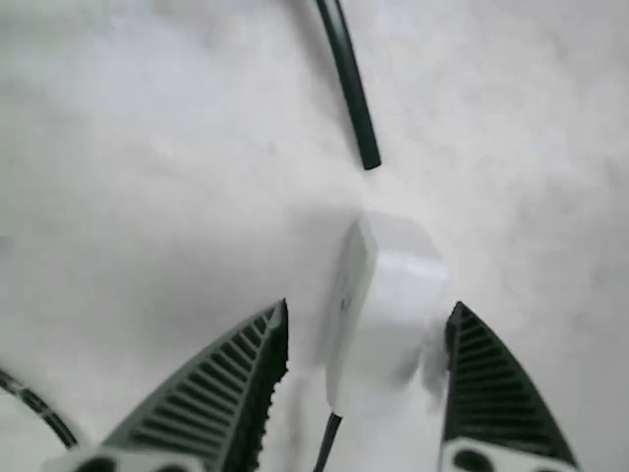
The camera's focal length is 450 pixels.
Prompt: Which is the closer of the two, the point at <232, 401> or the point at <340, 264>? Reply in plain English.
Response: The closer one is the point at <232, 401>.

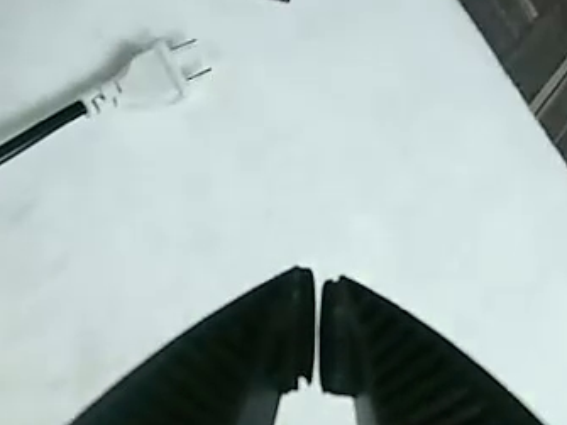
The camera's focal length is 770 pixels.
Prompt: Which is the closer of the two, the point at <49, 109> or the point at <401, 129>? Reply in plain English.
Response: The closer one is the point at <49, 109>.

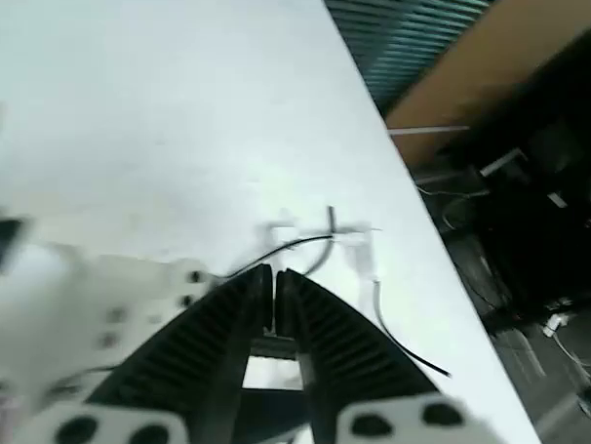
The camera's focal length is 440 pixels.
Prompt: Which is the closer of the two, the point at <473, 287> or the point at <180, 408>? Reply in plain English.
Response: The closer one is the point at <180, 408>.

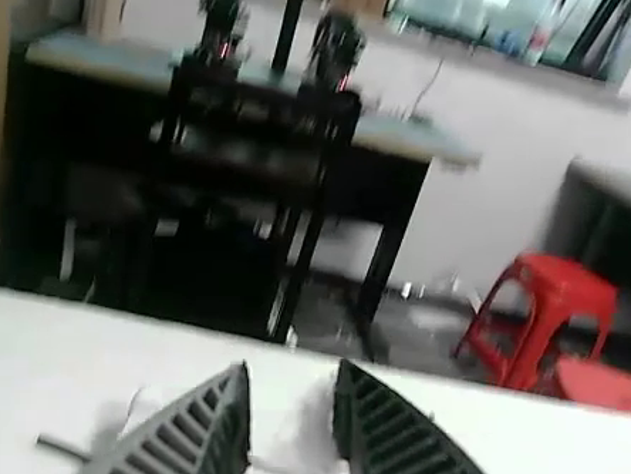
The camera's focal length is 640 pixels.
Prompt: Which is the closer of the two, the point at <584, 145> or the point at <111, 366>? Reply in plain English.
Response: The closer one is the point at <111, 366>.

